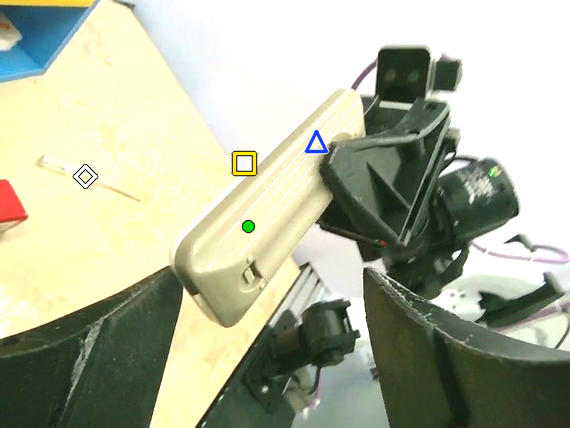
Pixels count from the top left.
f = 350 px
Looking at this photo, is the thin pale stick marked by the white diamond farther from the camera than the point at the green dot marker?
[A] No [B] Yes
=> B
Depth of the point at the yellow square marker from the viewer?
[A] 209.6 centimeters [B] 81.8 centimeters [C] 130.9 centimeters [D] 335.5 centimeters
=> B
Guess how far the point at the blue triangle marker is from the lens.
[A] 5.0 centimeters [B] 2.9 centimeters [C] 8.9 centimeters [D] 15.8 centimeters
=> D
